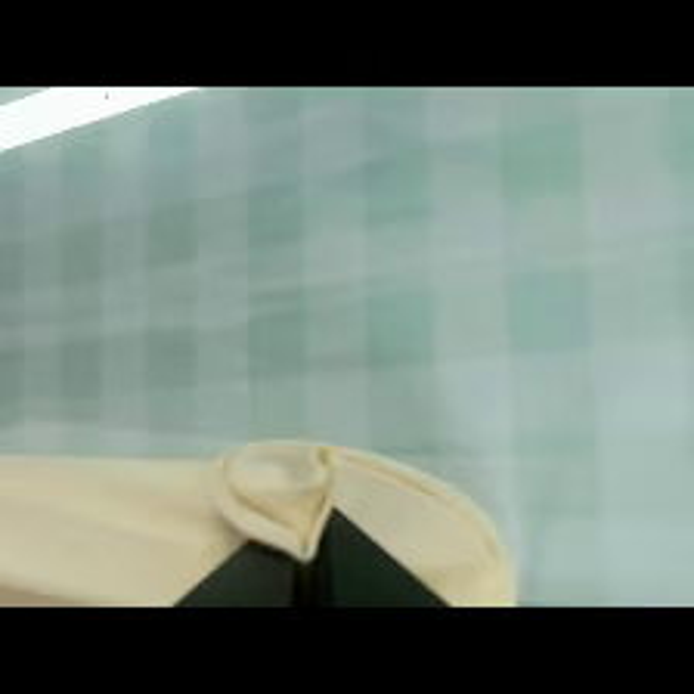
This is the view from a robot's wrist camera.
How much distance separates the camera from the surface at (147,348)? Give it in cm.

The camera is 48.4cm from the surface at (147,348).

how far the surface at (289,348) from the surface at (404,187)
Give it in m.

It's about 0.117m.

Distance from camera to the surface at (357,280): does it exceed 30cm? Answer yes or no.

yes

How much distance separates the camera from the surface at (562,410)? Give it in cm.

Depth: 36.5cm.

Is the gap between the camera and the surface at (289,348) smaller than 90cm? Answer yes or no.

yes

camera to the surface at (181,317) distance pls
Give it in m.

Looks like 0.475m.

